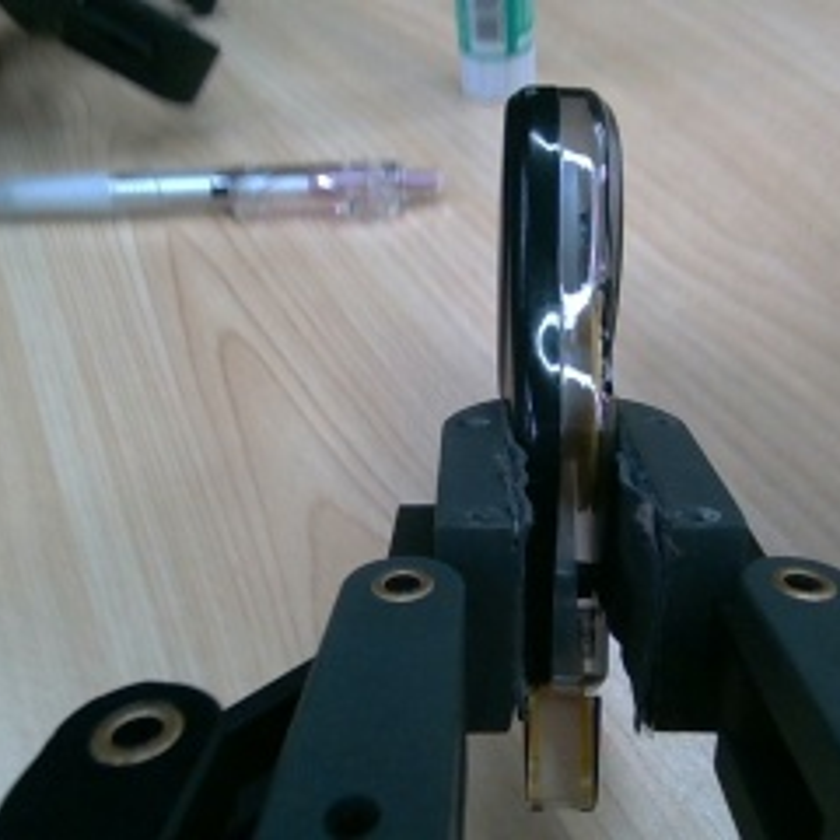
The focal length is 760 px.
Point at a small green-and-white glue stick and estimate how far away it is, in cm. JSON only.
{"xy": [495, 43], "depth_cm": 23.6}
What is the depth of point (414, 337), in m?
0.186
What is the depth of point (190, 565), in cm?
15.1
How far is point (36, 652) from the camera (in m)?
0.141
